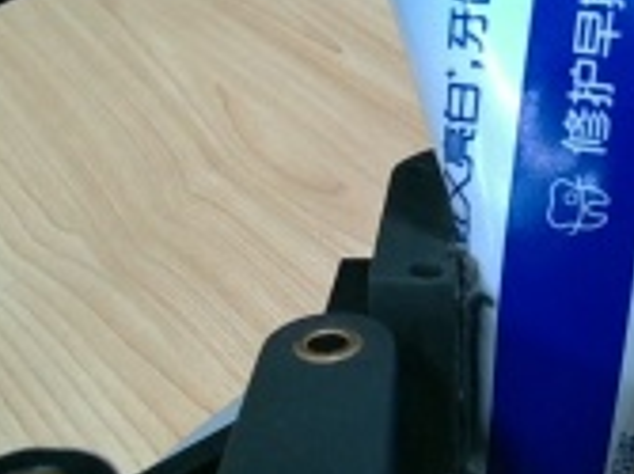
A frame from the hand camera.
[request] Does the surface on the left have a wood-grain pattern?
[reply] Yes, it does.
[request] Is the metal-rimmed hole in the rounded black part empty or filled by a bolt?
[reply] The hole looks empty, with no bolt in it.
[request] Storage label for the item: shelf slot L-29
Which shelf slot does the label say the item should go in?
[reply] The item should go in shelf slot L-29.
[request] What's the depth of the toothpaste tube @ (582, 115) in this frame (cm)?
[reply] 7.0 centimetres
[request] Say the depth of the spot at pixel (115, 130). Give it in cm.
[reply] 40.1 centimetres
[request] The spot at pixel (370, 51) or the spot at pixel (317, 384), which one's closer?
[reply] the spot at pixel (317, 384)
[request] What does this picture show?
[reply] A close-up of black gripper parts beside a blue and white package with Chinese writing, over a light wood-grain surface.
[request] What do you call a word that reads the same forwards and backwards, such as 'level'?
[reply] A palindrome.
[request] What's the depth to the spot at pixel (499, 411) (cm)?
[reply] 8.2 centimetres
